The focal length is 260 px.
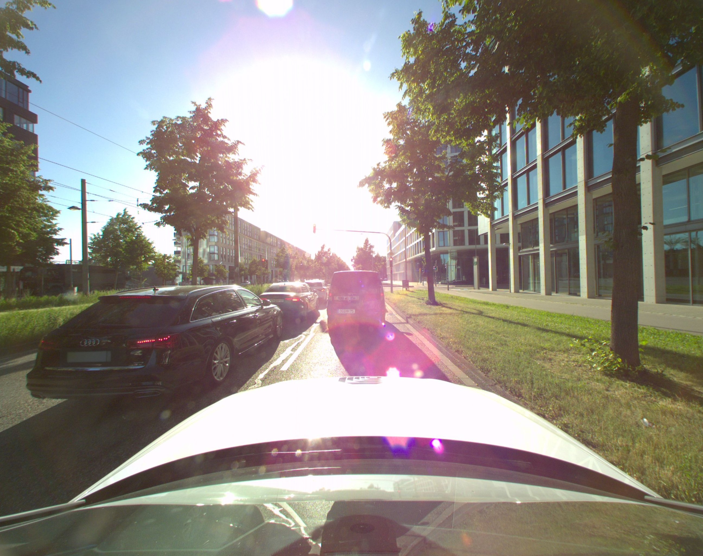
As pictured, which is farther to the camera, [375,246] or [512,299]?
[375,246]

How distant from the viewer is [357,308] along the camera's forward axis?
24.7 ft

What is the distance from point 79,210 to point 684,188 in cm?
3692

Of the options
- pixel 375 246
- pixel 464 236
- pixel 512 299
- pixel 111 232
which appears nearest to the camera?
pixel 512 299

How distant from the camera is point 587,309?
11.7m

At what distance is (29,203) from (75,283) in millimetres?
22738

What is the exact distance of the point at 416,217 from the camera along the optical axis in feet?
43.4

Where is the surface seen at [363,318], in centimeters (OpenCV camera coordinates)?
(20, 118, 750)

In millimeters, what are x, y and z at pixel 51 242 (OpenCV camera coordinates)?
(-28247, -3055, 24350)

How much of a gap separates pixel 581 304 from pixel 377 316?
41.1 feet

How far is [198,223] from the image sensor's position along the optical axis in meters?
13.8

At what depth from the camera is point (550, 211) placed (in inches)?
803

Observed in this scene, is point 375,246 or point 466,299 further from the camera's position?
point 375,246

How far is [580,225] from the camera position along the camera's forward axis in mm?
17053

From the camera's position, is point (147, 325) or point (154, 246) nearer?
point (147, 325)

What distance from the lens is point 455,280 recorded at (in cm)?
5296

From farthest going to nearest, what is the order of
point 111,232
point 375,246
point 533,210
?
1. point 375,246
2. point 111,232
3. point 533,210

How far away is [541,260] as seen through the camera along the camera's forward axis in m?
20.8

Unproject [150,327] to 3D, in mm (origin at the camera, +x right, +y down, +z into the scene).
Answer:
(-2438, 600, 3112)

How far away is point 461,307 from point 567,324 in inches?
182

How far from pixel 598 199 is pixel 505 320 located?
17.2 metres

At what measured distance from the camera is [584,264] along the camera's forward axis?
1687 cm

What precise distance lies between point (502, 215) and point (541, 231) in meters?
6.50
